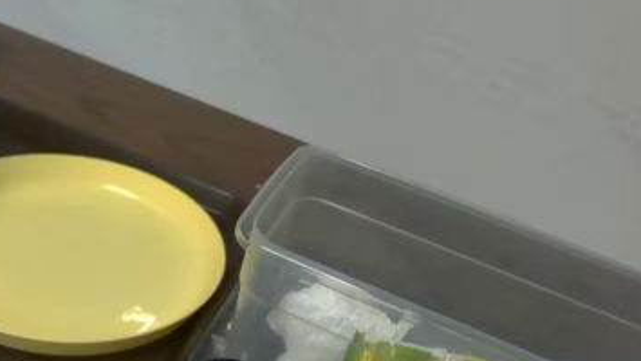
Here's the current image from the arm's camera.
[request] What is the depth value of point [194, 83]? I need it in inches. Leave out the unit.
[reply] 25.1
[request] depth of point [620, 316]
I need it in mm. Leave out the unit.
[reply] 357
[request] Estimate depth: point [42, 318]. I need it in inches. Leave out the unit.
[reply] 11.9
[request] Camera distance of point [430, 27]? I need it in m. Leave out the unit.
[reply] 0.561
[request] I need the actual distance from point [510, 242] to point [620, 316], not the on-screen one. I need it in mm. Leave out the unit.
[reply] 80
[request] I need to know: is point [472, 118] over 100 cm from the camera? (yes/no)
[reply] no
